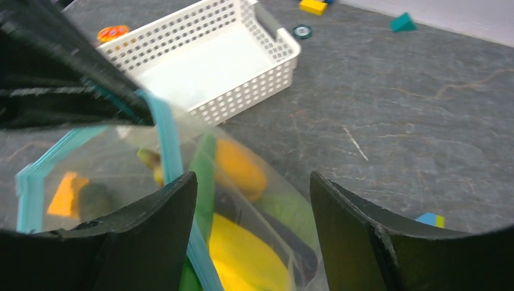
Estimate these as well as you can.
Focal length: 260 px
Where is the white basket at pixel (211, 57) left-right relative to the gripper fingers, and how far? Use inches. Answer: 3.4 inches to the left
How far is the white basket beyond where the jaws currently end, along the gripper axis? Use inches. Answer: 15.0 inches
